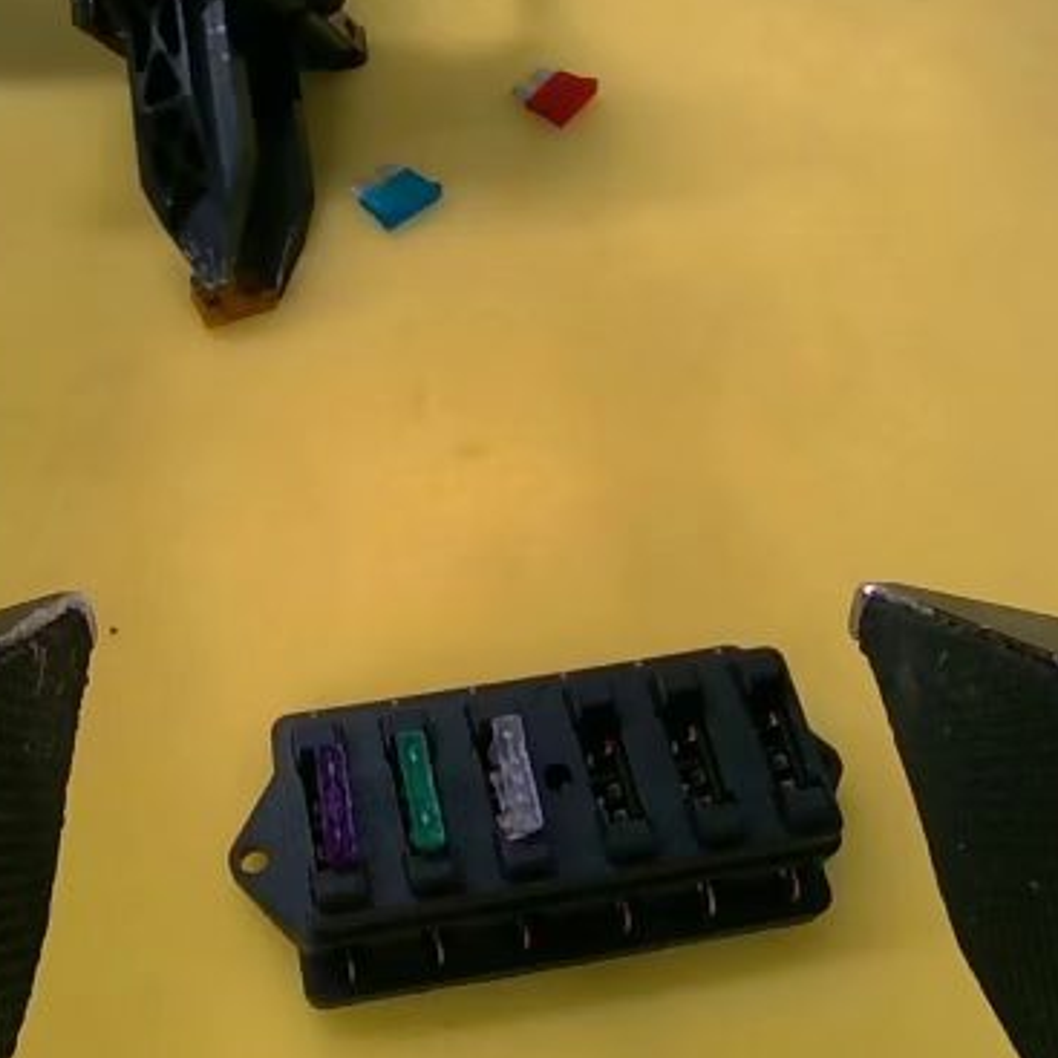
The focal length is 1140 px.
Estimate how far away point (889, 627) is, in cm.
9.9
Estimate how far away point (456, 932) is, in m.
0.184
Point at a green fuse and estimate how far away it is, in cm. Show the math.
Position in the image: (410, 742)
Edges: (411, 732), (430, 851)
Size in the image = √((430 − 411)² + (851 − 732)²) = 121 px
Real size ≈ 1.9 cm
Depth = focal length × real size / size in the image = 1140 × 1.9 / 121 = 17.9 cm
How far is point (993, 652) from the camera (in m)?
0.081
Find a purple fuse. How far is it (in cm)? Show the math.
Position in the image: (338, 851)
Edges: (326, 744), (341, 867)
Size in the image = √((341 − 326)² + (867 − 744)²) = 124 px
Real size ≈ 2.0 cm
Depth = focal length × real size / size in the image = 1140 × 2.0 / 124 = 18.4 cm
